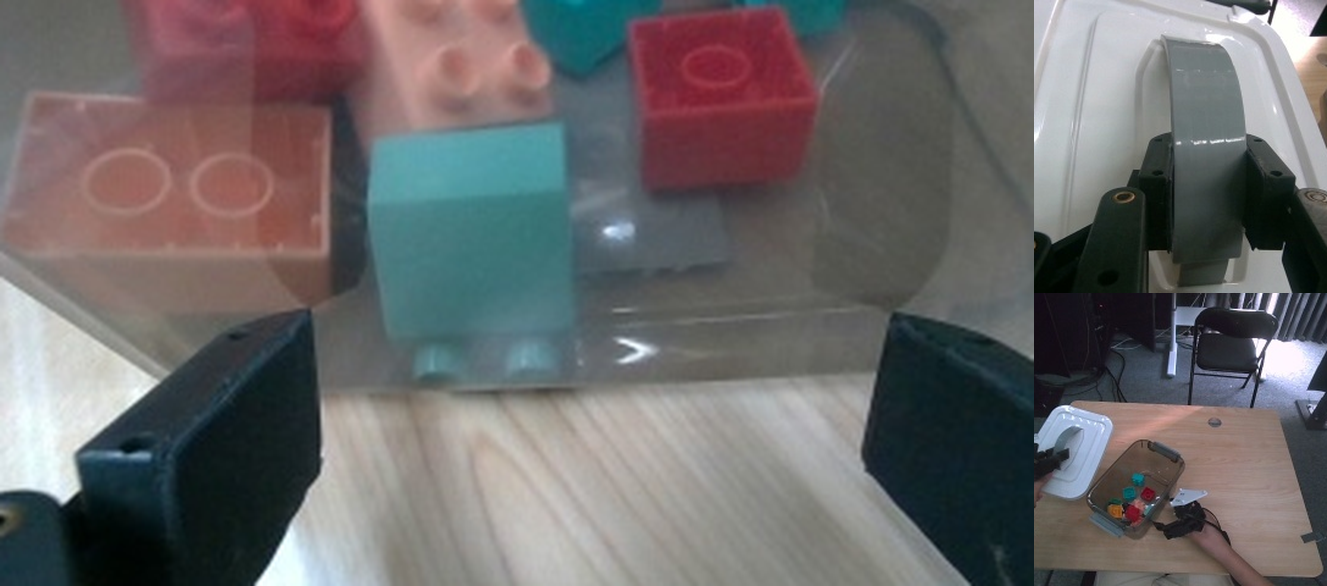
Report the point-to-point distance between the surface at (589, 540) and the surface at (720, 337). Give it in inches.
About 1.6 inches.
How far off is the surface at (720, 337) from whoever took this picture (inches)?
About 4.5 inches.
From the camera's point of view, is the surface at (651, 370) more than 8.4 inches away?
No.
Report the depth value at the surface at (819, 505). Give it in inches.
About 4.2 inches.
What's the z-distance of the surface at (313, 382) from the camera (inches)?
About 3.4 inches.
